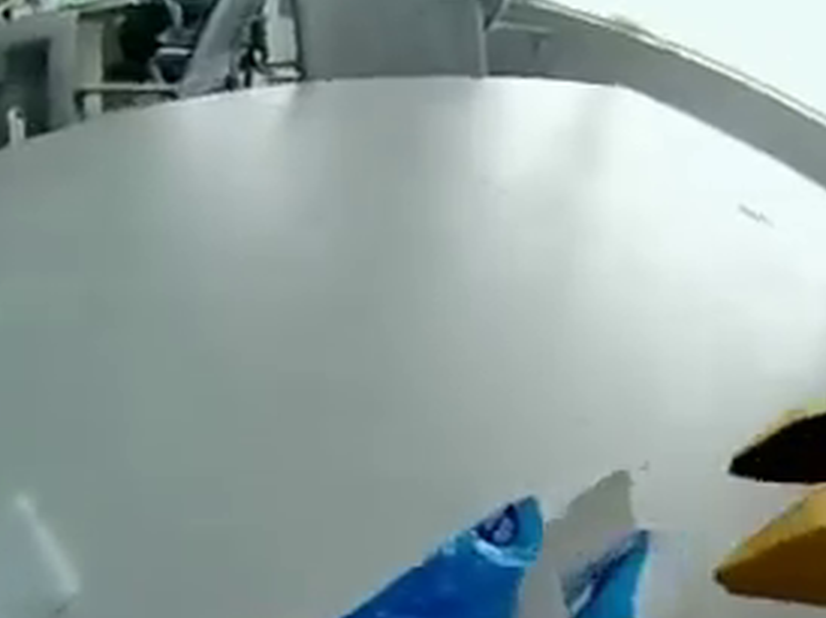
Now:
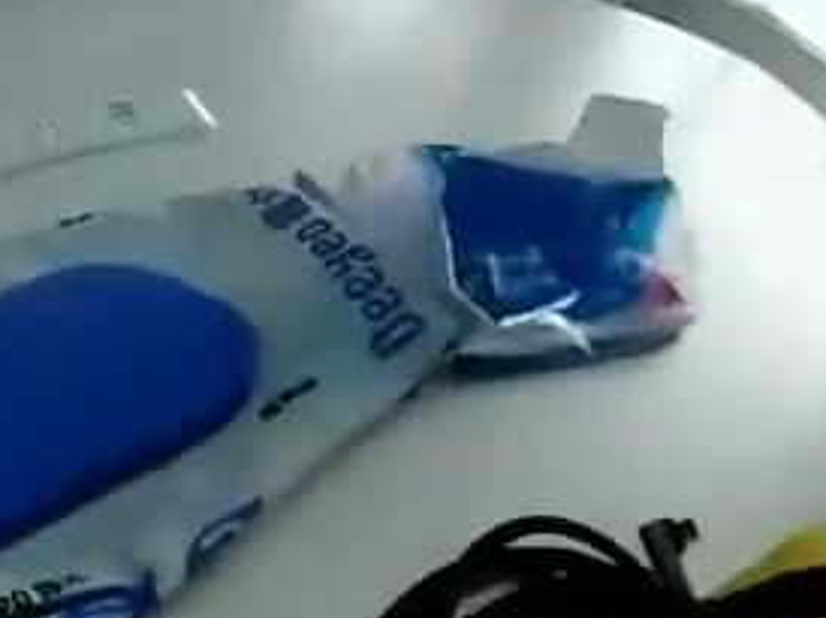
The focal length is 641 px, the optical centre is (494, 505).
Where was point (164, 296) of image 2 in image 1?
out of view
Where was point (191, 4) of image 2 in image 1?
[14, 319]
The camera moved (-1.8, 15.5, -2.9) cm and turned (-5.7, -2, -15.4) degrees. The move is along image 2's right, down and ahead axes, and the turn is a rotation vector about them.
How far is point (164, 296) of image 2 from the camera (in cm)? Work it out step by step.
Same point in image 1: out of view, so can't triangulate
Depth: about 17.7 cm
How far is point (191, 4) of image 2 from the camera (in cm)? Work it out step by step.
Same point in image 1: (14, 319)
Lens distortion: too large to triangulate
Depth: about 33.0 cm
